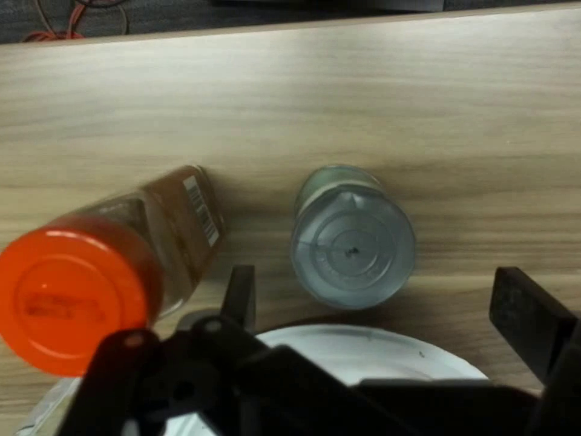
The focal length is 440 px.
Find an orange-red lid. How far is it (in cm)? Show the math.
Location: (75, 285)
Opposite edges: (4, 339), (141, 238)
Span in pixels = sqrt((141 - 4)**2 + (339 - 238)**2) = 170 px
Actual span ~ 4.6 cm
Distance = focal length * actual span / span in pixels = 440 * 4.6 / 170 = 11.9 cm
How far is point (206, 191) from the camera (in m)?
0.208
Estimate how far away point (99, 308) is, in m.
0.120
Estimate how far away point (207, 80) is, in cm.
20.7
